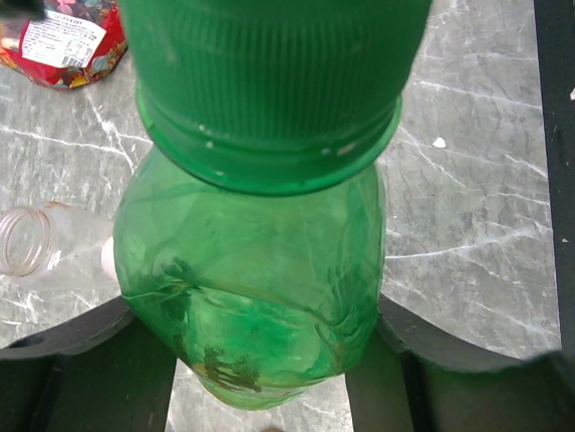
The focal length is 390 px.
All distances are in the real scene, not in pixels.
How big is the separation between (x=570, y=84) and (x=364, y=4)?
31.3 cm

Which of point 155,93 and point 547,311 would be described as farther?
point 547,311

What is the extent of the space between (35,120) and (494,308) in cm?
56.1

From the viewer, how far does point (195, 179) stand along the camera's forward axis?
0.085 m

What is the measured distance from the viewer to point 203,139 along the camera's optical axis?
0.079 m

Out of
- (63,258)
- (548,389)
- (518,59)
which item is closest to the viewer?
(548,389)

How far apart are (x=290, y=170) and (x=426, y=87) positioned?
0.294 m

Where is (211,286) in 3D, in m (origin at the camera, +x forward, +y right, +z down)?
(0.087, -0.017, 0.016)

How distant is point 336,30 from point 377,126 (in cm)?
2.4

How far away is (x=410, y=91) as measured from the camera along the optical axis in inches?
13.28

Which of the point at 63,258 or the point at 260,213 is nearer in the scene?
the point at 260,213

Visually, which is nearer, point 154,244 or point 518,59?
point 154,244

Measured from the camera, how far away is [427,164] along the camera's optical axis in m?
0.317

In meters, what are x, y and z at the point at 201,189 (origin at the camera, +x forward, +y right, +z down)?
(0.084, -0.019, -0.006)

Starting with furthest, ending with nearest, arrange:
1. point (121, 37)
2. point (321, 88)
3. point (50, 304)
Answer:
point (121, 37)
point (50, 304)
point (321, 88)

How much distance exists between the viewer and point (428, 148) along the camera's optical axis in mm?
320

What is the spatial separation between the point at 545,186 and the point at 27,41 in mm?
543

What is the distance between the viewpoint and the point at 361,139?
3.36 inches

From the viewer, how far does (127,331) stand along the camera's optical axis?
89 mm

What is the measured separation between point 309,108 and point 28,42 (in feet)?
1.676

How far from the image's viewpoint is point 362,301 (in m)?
0.097

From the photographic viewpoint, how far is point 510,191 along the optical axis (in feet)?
0.958

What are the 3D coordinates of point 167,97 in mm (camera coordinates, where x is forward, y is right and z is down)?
(79, -24, -24)
